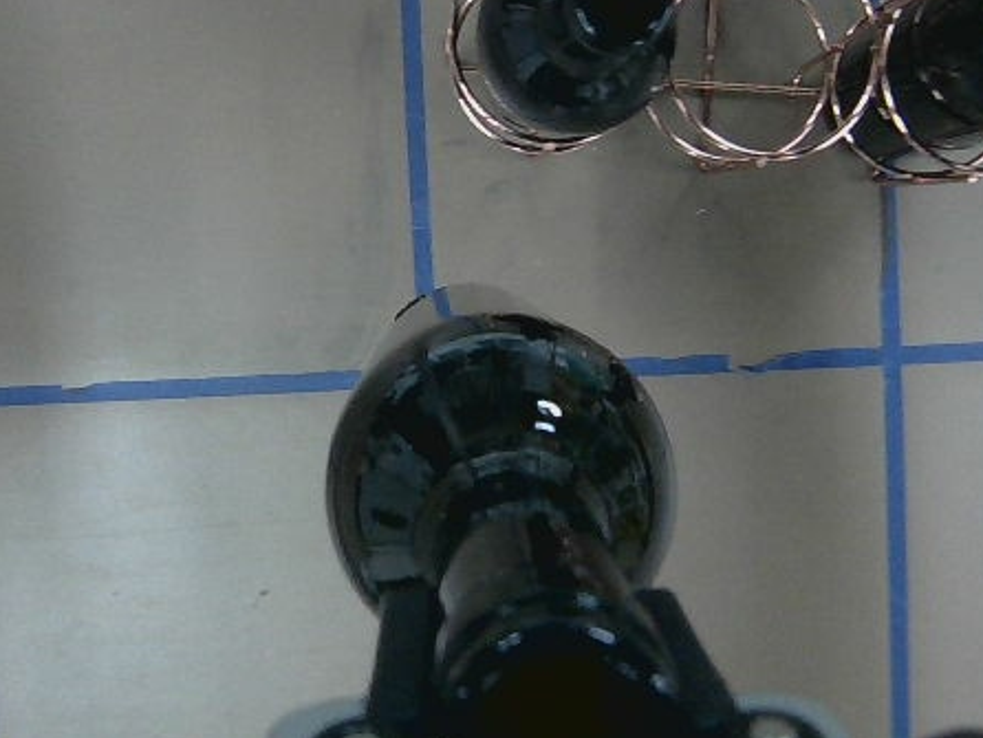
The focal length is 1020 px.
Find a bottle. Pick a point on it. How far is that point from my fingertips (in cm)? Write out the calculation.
Where the fingertips would meet: at (531, 651), depth ≈ 16.0 cm
Bottle: at (578, 9), depth ≈ 26.8 cm
Forward = object depth − fingertip depth = 26.8 − 16.0 = 10.8 cm
Right of the fingertips ≈ 2.0 cm
Down from the fingertips ≈ -12.8 cm
Distance = √(forward² + right² + down²) = √(10.8² + 2.0² + (-12.8)²) = 16.9 cm
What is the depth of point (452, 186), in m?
0.520
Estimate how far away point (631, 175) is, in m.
0.519
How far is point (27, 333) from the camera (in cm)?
52.4
